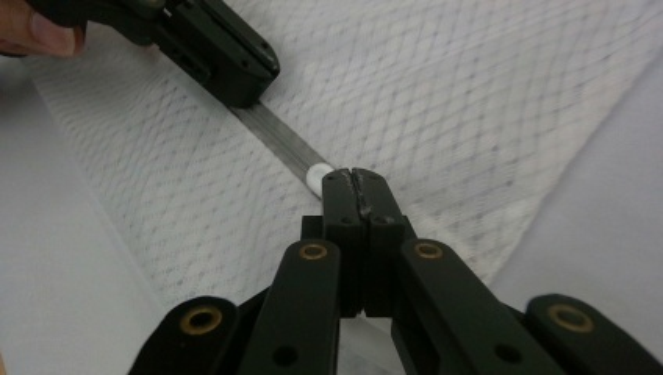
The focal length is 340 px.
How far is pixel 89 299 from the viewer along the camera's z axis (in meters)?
0.138

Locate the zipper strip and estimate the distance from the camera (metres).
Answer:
[277, 136], 0.146 metres

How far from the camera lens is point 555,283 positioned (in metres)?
0.100

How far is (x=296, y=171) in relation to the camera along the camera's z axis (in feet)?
0.444

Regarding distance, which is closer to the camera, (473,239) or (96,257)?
(473,239)

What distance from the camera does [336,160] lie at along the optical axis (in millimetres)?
135

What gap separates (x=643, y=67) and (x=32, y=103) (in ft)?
0.998

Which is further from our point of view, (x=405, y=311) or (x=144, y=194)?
(x=144, y=194)

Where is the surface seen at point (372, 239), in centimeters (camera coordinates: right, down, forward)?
(0.9, 1.1, 7.4)

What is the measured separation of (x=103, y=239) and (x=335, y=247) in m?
0.126

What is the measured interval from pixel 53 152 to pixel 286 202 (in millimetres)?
147

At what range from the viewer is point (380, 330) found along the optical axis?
98 millimetres

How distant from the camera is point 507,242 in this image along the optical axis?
0.351 ft

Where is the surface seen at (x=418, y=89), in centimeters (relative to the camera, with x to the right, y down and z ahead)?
(3.5, -3.9, 13.7)

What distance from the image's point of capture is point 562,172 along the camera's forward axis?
4.38 inches

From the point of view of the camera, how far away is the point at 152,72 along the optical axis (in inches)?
7.12

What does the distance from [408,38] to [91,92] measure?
17.5 cm

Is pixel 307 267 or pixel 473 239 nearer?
pixel 307 267
